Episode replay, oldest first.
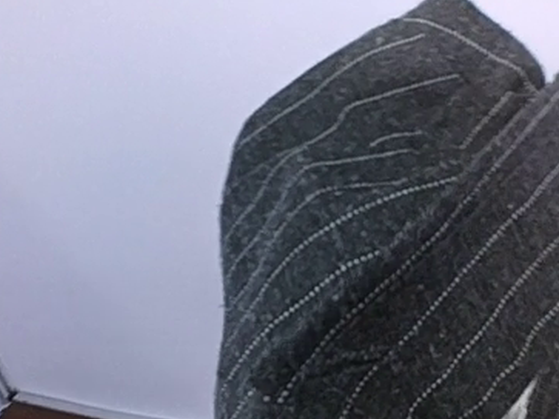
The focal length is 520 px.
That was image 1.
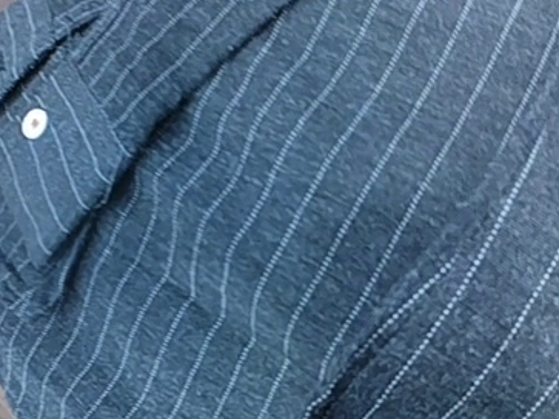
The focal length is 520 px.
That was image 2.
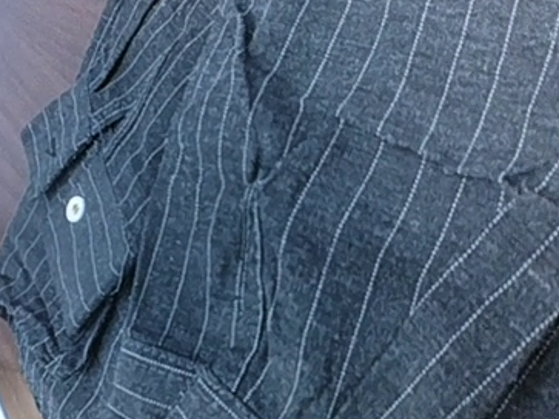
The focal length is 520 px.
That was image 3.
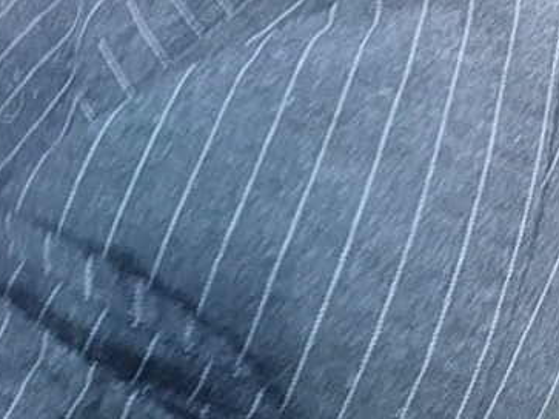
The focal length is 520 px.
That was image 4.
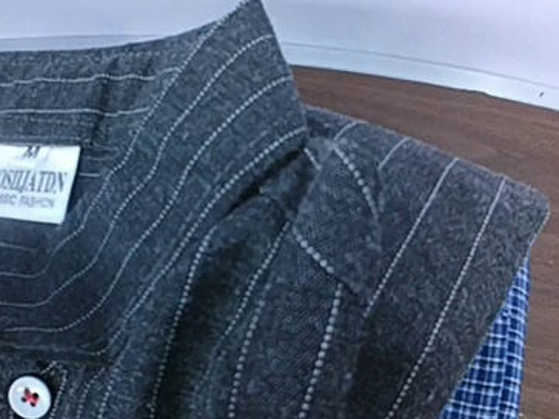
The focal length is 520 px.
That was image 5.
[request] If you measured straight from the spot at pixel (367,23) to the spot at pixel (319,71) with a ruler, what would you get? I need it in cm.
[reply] 5.2
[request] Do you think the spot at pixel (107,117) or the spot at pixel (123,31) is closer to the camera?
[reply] spot at pixel (107,117)
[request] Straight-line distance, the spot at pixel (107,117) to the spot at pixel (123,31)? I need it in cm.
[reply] 30.9
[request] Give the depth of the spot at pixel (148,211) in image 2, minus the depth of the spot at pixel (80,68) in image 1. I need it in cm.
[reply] -37.4
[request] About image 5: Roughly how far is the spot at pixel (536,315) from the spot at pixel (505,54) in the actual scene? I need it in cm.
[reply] 19.1
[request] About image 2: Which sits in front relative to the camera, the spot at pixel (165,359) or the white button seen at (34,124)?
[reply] spot at pixel (165,359)
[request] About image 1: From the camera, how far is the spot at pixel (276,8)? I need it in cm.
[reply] 44.4
